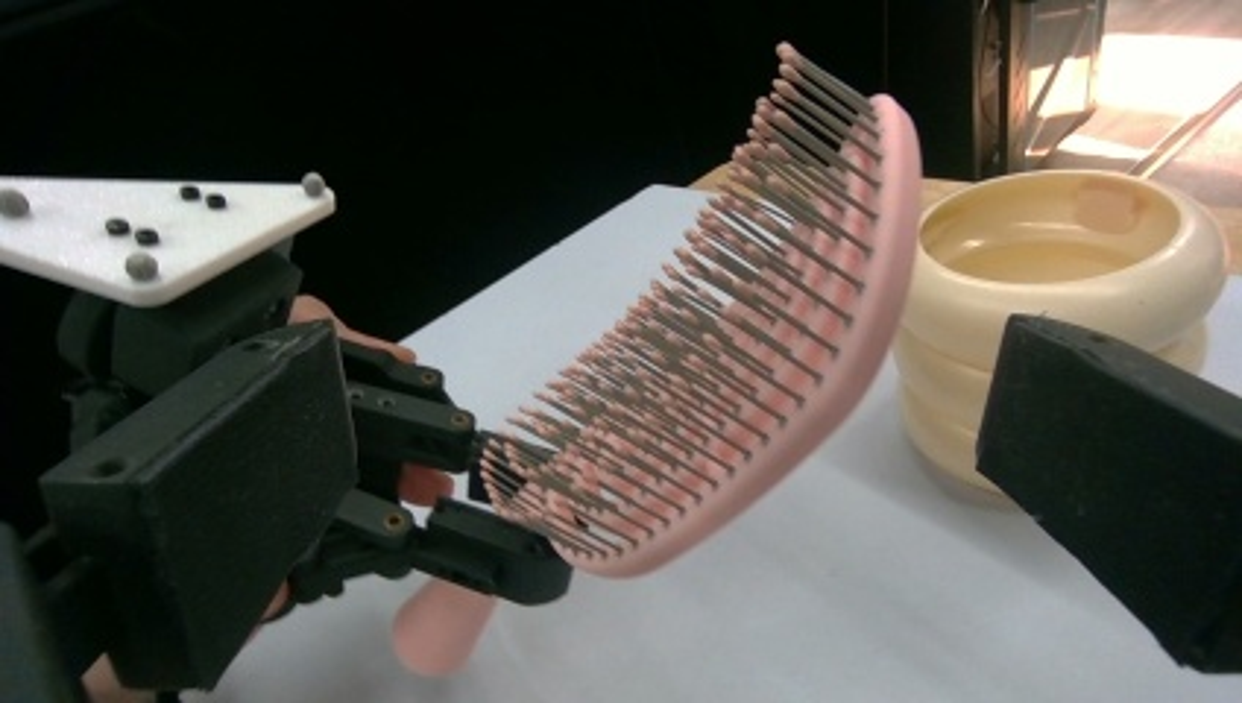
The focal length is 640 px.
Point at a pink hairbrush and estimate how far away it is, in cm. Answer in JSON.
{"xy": [774, 376], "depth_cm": 10.8}
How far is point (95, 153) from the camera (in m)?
0.889
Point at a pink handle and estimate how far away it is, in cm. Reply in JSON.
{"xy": [440, 616], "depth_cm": 21.3}
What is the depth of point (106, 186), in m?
0.157
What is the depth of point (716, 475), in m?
0.115
